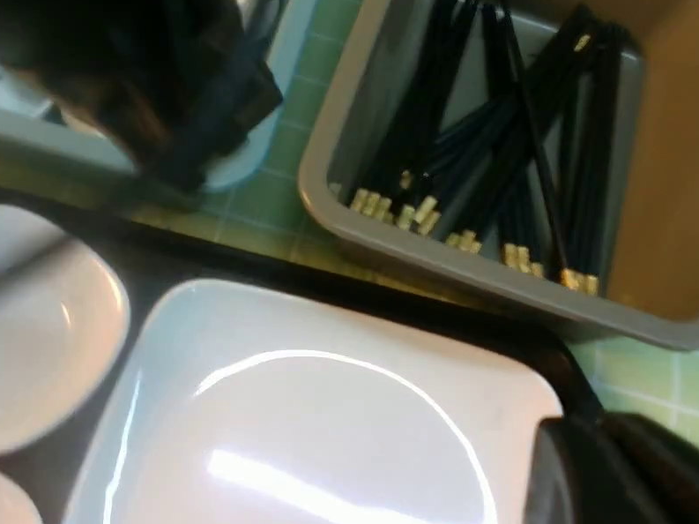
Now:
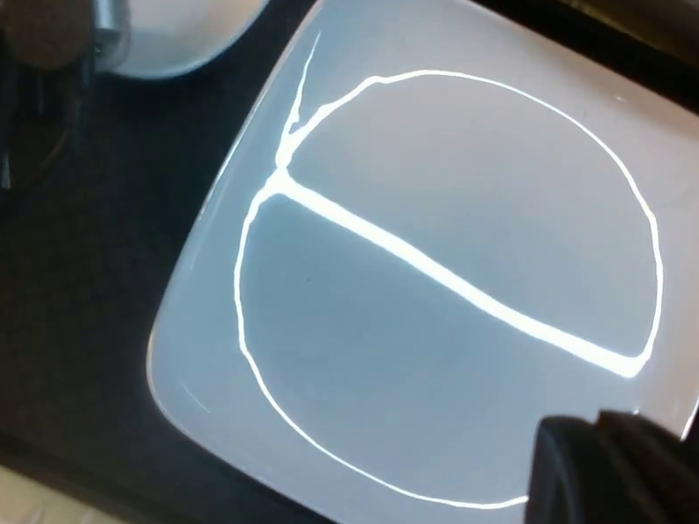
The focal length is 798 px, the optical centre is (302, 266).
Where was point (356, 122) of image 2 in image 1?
[204, 409]
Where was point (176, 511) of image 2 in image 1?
out of view
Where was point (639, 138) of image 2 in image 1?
[444, 377]
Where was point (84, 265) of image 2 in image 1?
out of view
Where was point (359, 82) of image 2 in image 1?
[201, 374]
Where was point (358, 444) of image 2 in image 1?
out of view
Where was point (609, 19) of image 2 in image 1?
[398, 285]
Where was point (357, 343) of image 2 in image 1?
out of view
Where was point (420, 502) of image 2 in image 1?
out of view
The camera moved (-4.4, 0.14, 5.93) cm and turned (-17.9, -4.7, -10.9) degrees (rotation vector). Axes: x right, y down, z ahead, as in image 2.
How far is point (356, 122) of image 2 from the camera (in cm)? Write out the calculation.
Match in image 1: (204, 409)
Lens distortion: small
Without the rotation = (204, 409) rotated by (17.9, 4.7, 10.9) degrees = (269, 144)
Parallax in x = 269 − 356 = -87 px
Pixels from centre = 269 − 302 = -33 px
Depth = (focal length × move right − pixels from centre × move ahead) / parallax = (798 × (-4.4) − (-33) × 5.93) / (-87) = (-3511.2 − (-195.69)) / (-87) = -3315.51 / (-87) = 38.1 cm
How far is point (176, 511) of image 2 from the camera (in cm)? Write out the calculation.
Match in image 1: out of view, so can't triangulate
Estimated depth ≈ 35.7 cm
